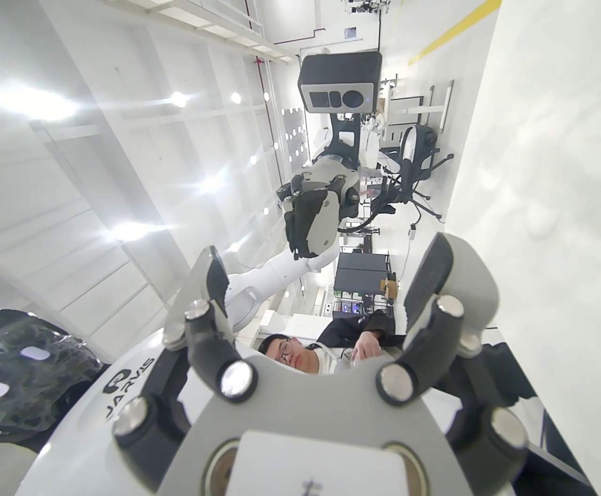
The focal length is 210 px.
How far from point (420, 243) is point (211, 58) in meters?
5.356

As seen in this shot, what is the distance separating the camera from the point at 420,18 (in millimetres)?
3184

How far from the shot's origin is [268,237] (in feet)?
19.938

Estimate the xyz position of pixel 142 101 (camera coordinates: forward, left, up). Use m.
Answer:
(3.325, 2.794, 2.070)

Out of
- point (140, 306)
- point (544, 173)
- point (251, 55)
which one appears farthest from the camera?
point (251, 55)

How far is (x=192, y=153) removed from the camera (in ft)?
12.959

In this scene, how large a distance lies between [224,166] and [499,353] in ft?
16.561

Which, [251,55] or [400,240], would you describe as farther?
[251,55]

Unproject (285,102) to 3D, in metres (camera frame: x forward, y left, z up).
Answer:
(6.104, 0.968, 3.804)

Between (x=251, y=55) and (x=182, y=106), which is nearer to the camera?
(x=182, y=106)

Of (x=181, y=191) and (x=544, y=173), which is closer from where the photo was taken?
(x=544, y=173)

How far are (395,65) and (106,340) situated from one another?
23.998 ft

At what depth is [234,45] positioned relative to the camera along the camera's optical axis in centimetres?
473.2

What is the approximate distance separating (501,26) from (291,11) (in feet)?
23.816

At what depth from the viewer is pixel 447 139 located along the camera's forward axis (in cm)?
231.6

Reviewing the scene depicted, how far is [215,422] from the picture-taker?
5.0 cm

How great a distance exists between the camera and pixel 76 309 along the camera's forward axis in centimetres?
286.8

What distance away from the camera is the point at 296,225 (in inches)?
6.39

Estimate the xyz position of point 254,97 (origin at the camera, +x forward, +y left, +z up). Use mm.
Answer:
(5527, 1710, 3566)

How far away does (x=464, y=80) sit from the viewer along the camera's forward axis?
1988 mm

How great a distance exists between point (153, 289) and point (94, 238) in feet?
4.008

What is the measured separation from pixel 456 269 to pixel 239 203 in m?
5.333

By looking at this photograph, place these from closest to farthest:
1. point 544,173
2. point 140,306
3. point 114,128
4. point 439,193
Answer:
point 544,173 → point 439,193 → point 114,128 → point 140,306
